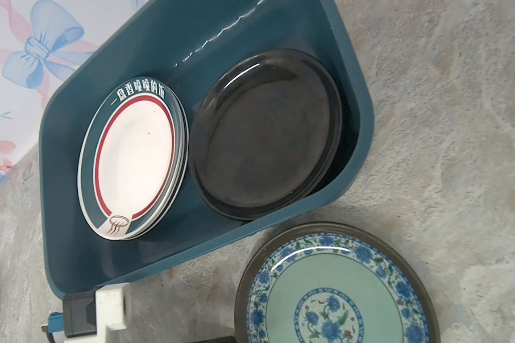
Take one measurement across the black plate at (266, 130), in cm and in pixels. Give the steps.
Real span: about 14.9 cm
Opposite edges: (189, 167), (339, 98)
Span in the image = sqrt((339 - 189)^2 + (167 - 98)^2) = 165 px
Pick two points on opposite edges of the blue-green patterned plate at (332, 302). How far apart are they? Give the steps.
Real span: about 15.5 cm
Opposite edges: (235, 319), (438, 336)
Span in the image = sqrt((438 - 235)^2 + (336 - 319)^2) = 204 px
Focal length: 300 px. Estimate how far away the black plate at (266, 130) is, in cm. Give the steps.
Depth = focal length * real span / span in the image = 300 * 14.9 / 165 = 27.1 cm
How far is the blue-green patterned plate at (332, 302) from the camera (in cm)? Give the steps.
Depth = focal length * real span / span in the image = 300 * 15.5 / 204 = 22.8 cm
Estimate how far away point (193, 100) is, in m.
0.344
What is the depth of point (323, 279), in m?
0.256
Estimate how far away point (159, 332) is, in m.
0.336
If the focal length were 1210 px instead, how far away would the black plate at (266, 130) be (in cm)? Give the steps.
Depth = focal length * real span / span in the image = 1210 * 14.9 / 165 = 109.3 cm
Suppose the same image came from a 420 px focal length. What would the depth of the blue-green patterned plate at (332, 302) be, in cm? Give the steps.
Depth = focal length * real span / span in the image = 420 * 15.5 / 204 = 31.9 cm
